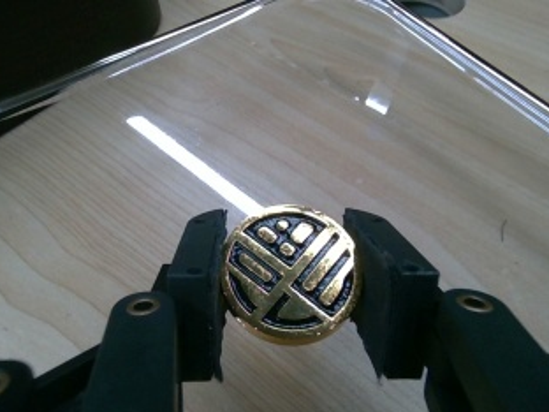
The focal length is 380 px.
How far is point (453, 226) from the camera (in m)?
0.159
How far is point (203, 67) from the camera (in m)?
0.214
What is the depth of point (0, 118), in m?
0.182
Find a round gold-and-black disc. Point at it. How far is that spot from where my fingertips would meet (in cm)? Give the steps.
Where the fingertips would meet: pixel (281, 233), depth ≈ 11.2 cm
Round gold-and-black disc: pixel (289, 277), depth ≈ 7.7 cm
Ahead = object depth - fingertip depth = 7.7 - 11.2 = -3.5 cm
Right of the fingertips ≈ -0.1 cm
Down from the fingertips ≈ 0.7 cm
Distance = √(ahead² + right² + down²) = √((-3.5)² + (-0.1)² + 0.7²) = 3.6 cm
